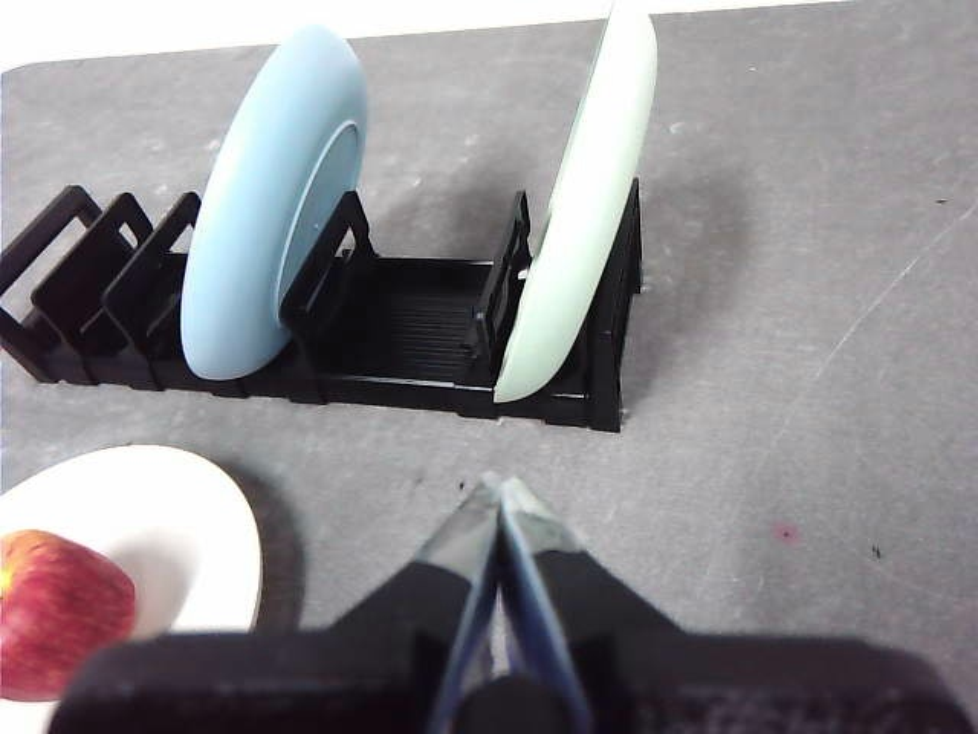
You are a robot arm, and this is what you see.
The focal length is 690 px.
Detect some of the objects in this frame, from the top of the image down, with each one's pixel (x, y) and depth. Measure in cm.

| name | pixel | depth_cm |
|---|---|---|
| light blue plate | [295, 141] | 30.7 |
| white plate | [592, 185] | 25.4 |
| black dish rack | [365, 326] | 44.8 |
| white plate | [185, 534] | 36.9 |
| red apple | [63, 601] | 29.2 |

